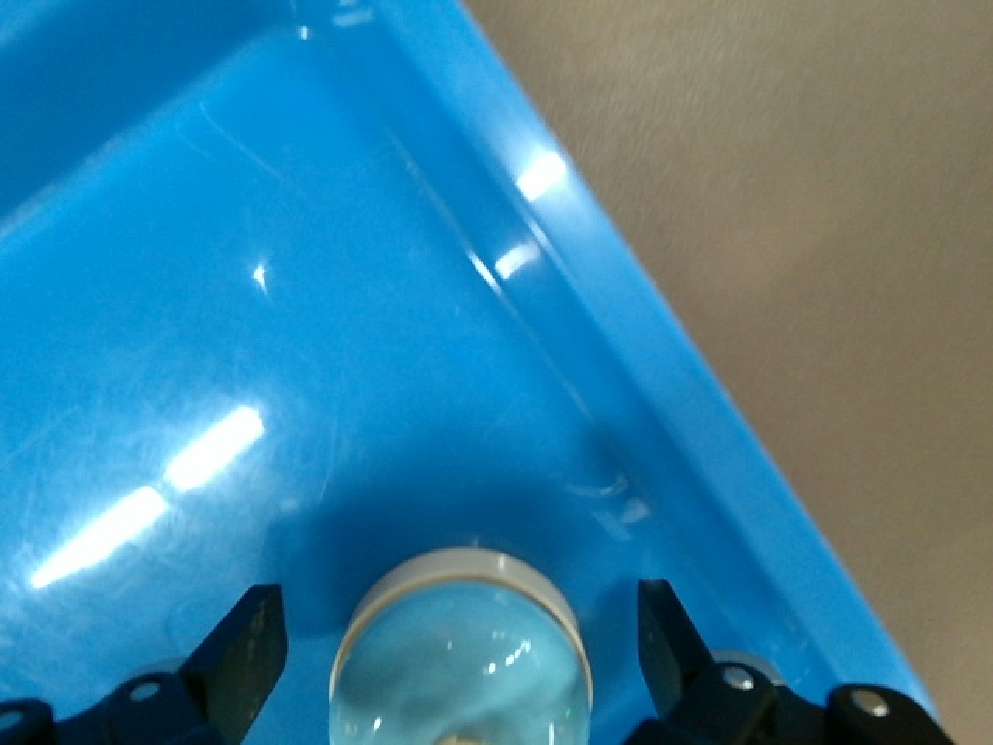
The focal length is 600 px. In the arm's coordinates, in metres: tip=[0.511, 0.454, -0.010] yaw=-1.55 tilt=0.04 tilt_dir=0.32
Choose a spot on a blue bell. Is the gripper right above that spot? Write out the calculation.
Blue bell: pixel (461, 658)
Going straight down, the gripper lands at: (460, 593)
Gap right in the image ≈ 0.003 m
Gap up in the image ≈ -0.003 m
Image right, in the arm's axes = (cos(yaw), sin(yaw)) = (cos(-1.55), sin(-1.55)) = (0.021, -1.000)
Image up, in the arm's axes = (-sin(yaw), cos(yaw)) = (1.000, 0.021)
Move = gap right × image right + gap up × image up = 0.003 × (0.021, -1.000) + (-0.003) × (1.000, 0.021) = (-0.003, -0.003) m
New position = tip + move = (0.511, 0.454) + (-0.003, -0.003) = (0.508, 0.451) m
Distance to move = √((-0.003)² + (-0.003)²) = 0.004 m
Lined up (within 0.02 m)? 0.004 < 0.02, so yes
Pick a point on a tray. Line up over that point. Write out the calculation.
Tray: pixel (387, 309)
Going straight down, the gripper lands at: (460, 593)
Gap right in the image ≈ -0.015 m
Gap up in the image ≈ 0.077 m
Image right, in the arm's axes = (cos(yaw), sin(yaw)) = (cos(-1.55), sin(-1.55)) = (0.021, -1.000)
Image up, in the arm's axes = (-sin(yaw), cos(yaw)) = (1.000, 0.021)
Move = gap right × image right + gap up × image up = -0.015 × (0.021, -1.000) + 0.077 × (1.000, 0.021) = (0.077, 0.017) m
New position = tip + move = (0.511, 0.454) + (0.077, 0.017) = (0.588, 0.471) m
Distance to move = √(0.077² + 0.017²) = 0.079 m
Lined up already (within 0.02 m)? 0.079 ≥ 0.02, so no
